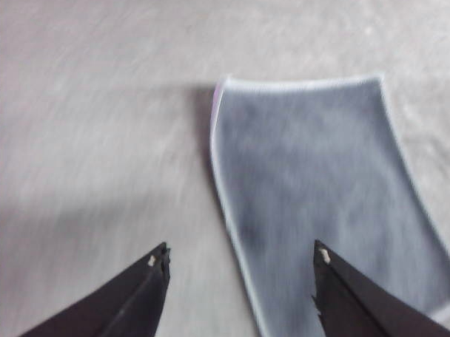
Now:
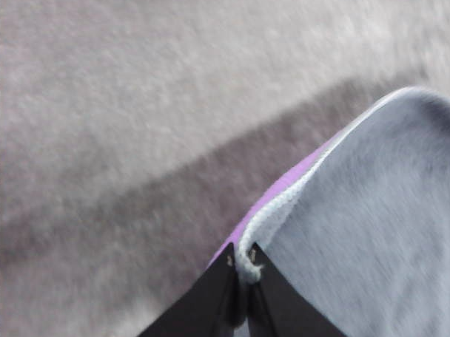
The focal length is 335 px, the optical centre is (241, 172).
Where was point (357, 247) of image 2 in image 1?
[315, 167]
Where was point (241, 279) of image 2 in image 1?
on the gripper
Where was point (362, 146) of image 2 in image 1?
[316, 115]
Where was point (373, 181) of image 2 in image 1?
[326, 136]
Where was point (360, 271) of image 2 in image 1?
[317, 180]
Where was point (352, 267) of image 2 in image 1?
[311, 176]
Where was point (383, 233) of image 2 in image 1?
[334, 165]
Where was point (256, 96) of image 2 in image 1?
[252, 82]
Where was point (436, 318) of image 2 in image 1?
[381, 227]
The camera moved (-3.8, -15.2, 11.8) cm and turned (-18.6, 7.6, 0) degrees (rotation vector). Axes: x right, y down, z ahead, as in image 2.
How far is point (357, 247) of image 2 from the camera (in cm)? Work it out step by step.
In image 1: (315, 167)
Lens distortion: small
Corrected for the turn = (315, 167) rotated by (18.6, -7.6, 0) degrees = (272, 55)
Parallax in y = 55 - 247 = -192 px
Pixels from centre = 55 - 172 = -117 px
Depth = (focal length × move down - pixels from centre × move ahead) / parallax = (335 × (-15.2) - (-117) × 11.8) / (-192) = (-5092 - (-1380.6)) / (-192) = -3711.4 / (-192) = 19.3 cm
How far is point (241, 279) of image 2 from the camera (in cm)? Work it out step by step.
In image 1: it moves with the camera, so can't triangulate
Estimated depth ≈ 10.4 cm
